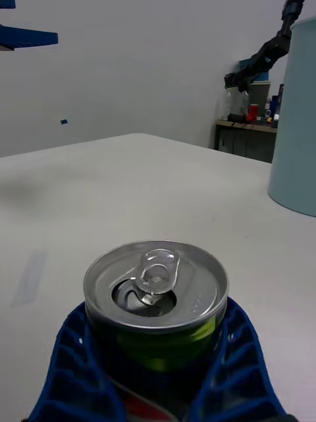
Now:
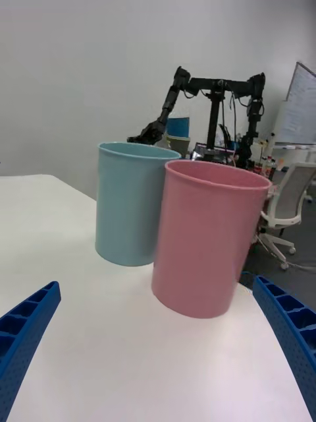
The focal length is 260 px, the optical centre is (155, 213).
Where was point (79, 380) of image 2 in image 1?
out of view
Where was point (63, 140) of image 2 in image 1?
[134, 101]
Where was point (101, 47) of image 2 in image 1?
out of view
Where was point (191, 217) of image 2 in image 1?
out of view
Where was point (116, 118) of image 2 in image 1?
[185, 69]
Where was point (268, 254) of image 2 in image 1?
out of view
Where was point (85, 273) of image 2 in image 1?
[299, 235]
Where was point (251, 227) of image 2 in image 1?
out of view
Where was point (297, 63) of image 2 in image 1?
out of view
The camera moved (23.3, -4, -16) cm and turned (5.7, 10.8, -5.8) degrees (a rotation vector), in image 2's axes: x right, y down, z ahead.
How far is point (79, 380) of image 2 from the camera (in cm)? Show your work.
Match in image 1: out of view, so can't triangulate
Estimated depth ≈ 29.4 cm
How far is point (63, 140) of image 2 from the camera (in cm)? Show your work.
Match in image 1: (134, 101)
Lens distortion: small
Corrected for the turn = (134, 101) rotated by (-5.7, -10.8, 5.8) degrees = (95, 124)
Disparity in x = 95 − 63 = 32 px
Pixels from centre = 95 − 155 = -60 px
Depth = (focal length × move right − pixels from centre × move ahead) ÷ disparity = (260 × 23.3 − (-60) × (-16)) ÷ 32 = (6058 − 960) ÷ 32 = 5098 ÷ 32 = 159.3 cm
